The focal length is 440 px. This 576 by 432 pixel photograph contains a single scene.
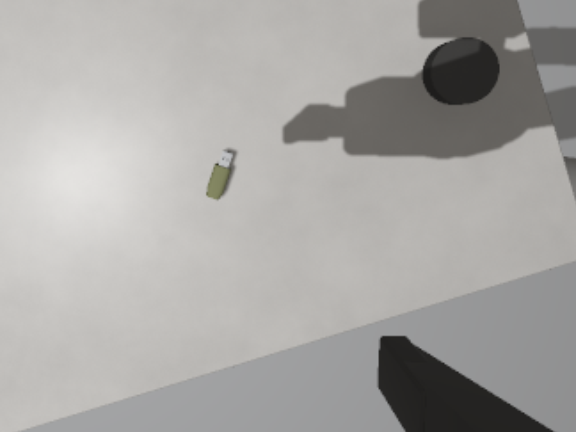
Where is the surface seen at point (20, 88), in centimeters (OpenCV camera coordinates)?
(-21.7, -10.3, 31.7)

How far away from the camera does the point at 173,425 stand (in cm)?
120.6

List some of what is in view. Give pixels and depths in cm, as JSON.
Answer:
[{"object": "cap", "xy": [461, 72], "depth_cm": 34.4}, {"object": "plug", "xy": [219, 176], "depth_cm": 34.2}]

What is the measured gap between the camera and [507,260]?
0.399 metres

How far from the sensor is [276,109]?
0.348m

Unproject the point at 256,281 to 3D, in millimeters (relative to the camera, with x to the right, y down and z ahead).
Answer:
(-30, 52, 378)

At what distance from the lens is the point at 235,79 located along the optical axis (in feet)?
1.110

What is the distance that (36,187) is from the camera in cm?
33.7

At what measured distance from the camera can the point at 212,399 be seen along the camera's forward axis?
1.202 meters

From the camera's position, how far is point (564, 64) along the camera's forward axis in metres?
1.117

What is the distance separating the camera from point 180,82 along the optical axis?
1.093 ft
